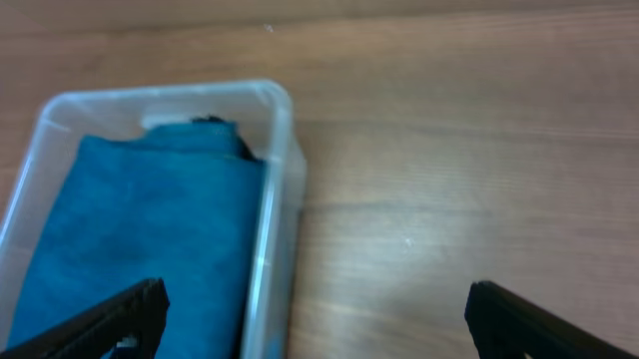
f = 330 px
Prompt: Which one is deeper in the image, the surface at [264, 331] or the surface at [534, 52]?
Response: The surface at [534, 52]

Prompt: Which one is deeper in the image, the surface at [91, 292] or the surface at [616, 28]?
Response: The surface at [616, 28]

Prompt: What distance is the surface at [425, 119] from the camera at in centimetres?
Response: 38.4 cm

Prompt: How much distance separates the camera from the surface at [490, 61] in centimetres?
Response: 38.5 cm

Prompt: How far is the surface at [298, 169] from where the picture was taken in centimetres?
Response: 38.0 cm

